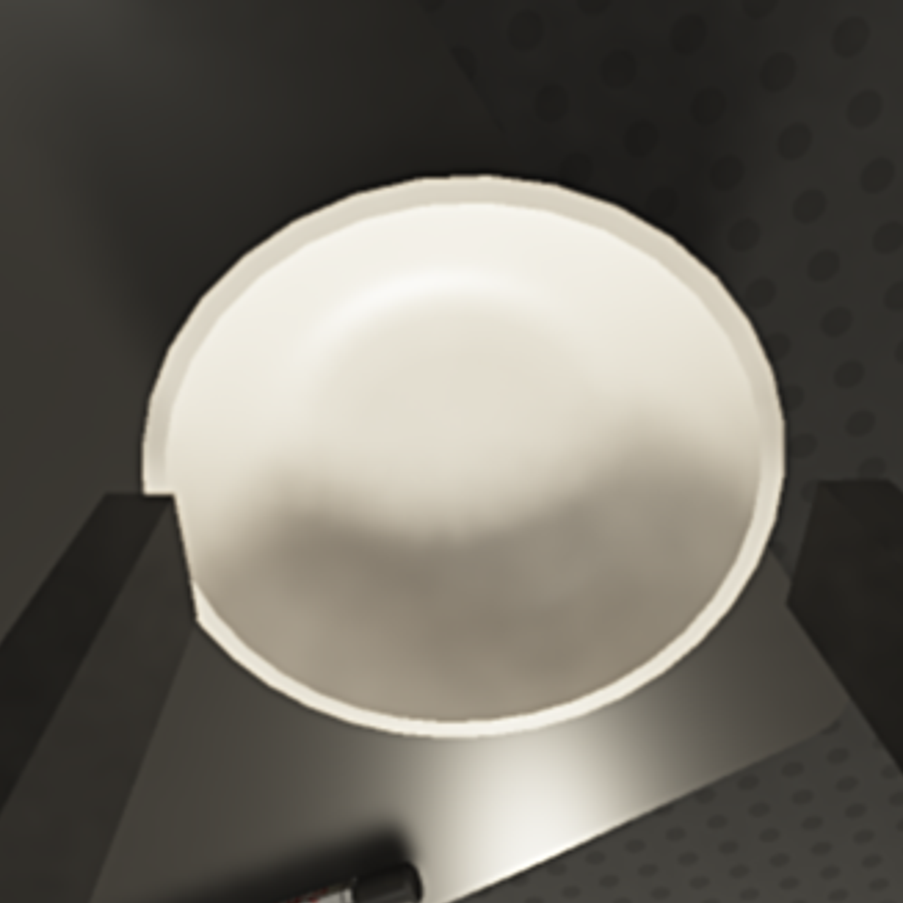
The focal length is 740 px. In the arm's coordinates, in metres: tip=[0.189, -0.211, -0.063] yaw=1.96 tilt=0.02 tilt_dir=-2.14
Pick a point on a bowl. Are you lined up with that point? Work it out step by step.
Bowl: pixel (465, 457)
Going straight down, the gripper lands at: (479, 455)
Offset right in the picture ≈ -0.002 m
Offset up in the picture ≈ 0.000 m
Picture right, in the arm's axes = (cos(yaw), sin(yaw)) = (cos(1.96), sin(1.96)) = (-0.379, 0.925)
Picture up, in the arm's axes = (-sin(yaw), cos(yaw)) = (-0.925, -0.379)
Move = offset right · picture right + offset up · picture up = -0.002 · (-0.379, 0.925) + 0.000 · (-0.925, -0.379) = (0.001, -0.002) m
Goal = tip + move = (0.189, -0.211) + (0.001, -0.002) = (0.190, -0.213) m
Distance to move = √(0.001² + (-0.002)²) = 0.002 m
Lined up (within 0.02 m)? 0.002 < 0.02, so yes
